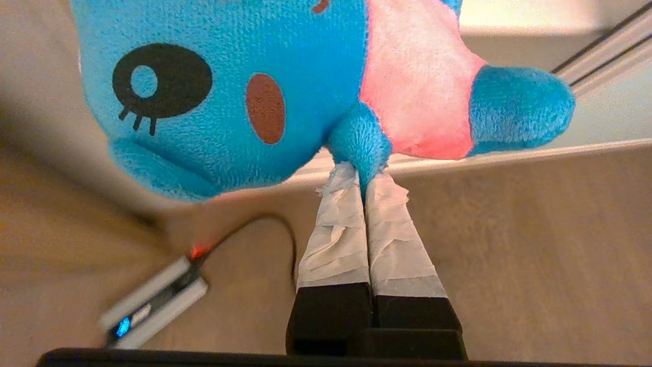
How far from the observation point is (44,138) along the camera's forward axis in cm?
43.8

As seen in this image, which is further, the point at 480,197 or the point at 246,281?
the point at 480,197

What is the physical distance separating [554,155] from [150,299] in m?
1.38

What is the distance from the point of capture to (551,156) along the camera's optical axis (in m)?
1.21

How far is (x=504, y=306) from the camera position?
1025mm

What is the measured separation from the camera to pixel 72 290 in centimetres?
80.1

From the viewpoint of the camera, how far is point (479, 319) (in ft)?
3.27

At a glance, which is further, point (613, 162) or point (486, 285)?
point (613, 162)

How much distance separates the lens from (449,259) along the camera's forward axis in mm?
1035

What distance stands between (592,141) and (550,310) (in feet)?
1.99

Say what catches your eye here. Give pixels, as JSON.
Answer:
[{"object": "blue toy", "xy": [286, 86]}]

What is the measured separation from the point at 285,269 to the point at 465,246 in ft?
1.91

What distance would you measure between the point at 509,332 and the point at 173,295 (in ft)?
3.18

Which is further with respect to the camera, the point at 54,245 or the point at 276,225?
the point at 276,225

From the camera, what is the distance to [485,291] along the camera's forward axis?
1028 mm

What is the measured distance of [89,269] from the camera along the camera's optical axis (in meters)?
0.78

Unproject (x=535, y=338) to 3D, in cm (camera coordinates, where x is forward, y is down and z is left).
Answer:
(101.2, 46.8, -64.7)

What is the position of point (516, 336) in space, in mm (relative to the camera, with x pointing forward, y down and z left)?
(1003, 457, -583)
